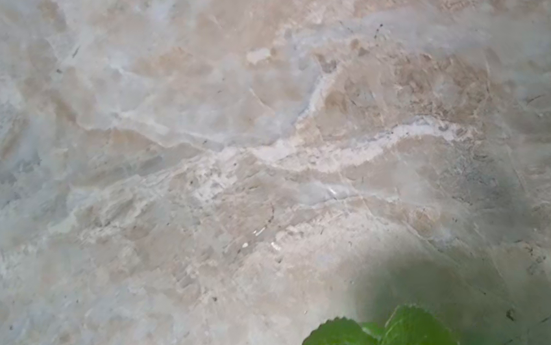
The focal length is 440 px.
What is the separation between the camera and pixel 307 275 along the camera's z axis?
0.191m

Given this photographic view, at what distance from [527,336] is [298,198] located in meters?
0.109

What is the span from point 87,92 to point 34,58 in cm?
3.0

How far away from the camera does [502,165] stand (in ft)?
0.525

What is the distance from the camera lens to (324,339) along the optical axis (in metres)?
0.155

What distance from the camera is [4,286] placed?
245 mm

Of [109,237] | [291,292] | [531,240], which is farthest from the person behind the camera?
[109,237]

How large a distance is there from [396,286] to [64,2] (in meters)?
0.190

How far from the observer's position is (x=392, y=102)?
0.179 m

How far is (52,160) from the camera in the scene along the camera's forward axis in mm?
239

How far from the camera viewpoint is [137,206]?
8.75 inches

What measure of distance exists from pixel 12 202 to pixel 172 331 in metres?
0.091

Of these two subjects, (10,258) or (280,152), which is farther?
(10,258)

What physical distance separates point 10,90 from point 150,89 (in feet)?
0.214

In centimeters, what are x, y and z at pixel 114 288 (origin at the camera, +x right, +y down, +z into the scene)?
(-6.4, 4.7, 22.5)

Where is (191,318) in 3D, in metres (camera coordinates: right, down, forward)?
(-0.032, 0.059, 0.210)

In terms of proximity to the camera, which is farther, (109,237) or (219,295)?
(109,237)

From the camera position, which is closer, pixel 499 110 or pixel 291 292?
pixel 499 110

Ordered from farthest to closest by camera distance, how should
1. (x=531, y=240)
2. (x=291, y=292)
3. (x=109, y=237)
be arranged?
(x=109, y=237) > (x=291, y=292) > (x=531, y=240)

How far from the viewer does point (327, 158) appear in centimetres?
19.0

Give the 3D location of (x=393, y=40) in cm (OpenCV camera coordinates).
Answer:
(4.9, -5.2, 18.0)

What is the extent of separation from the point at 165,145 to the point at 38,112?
61mm

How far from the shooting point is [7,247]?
0.805ft
